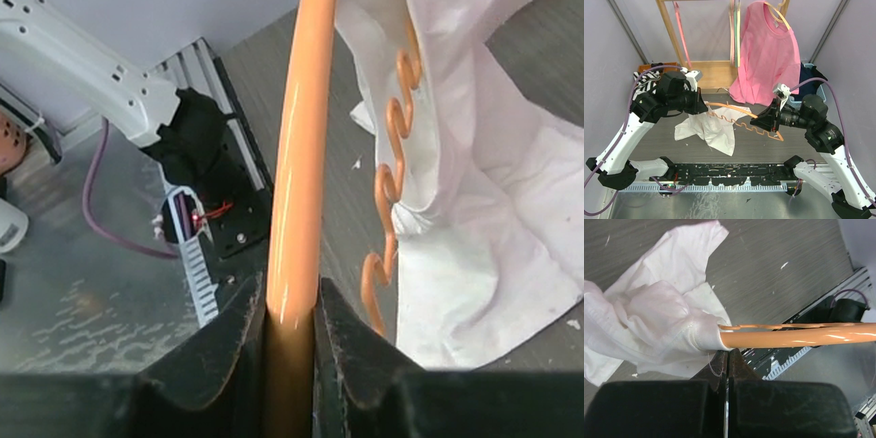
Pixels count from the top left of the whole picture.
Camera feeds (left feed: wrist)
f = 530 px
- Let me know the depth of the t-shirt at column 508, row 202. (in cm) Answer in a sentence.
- The estimated depth of the t-shirt at column 508, row 202 from the camera is 49.2 cm.
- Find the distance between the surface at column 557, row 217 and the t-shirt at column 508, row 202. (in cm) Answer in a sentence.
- As the crow flies, the surface at column 557, row 217 to the t-shirt at column 508, row 202 is 4.5 cm.
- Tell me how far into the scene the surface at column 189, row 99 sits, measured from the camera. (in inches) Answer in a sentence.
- The surface at column 189, row 99 lies at roughly 21.7 in from the camera.
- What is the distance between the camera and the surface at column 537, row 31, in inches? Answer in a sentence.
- The distance from the camera to the surface at column 537, row 31 is 23.5 in.
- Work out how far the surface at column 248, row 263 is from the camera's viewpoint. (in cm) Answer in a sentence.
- Measured from the camera, the surface at column 248, row 263 is 60.4 cm away.
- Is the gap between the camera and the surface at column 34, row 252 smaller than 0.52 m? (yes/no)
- No.
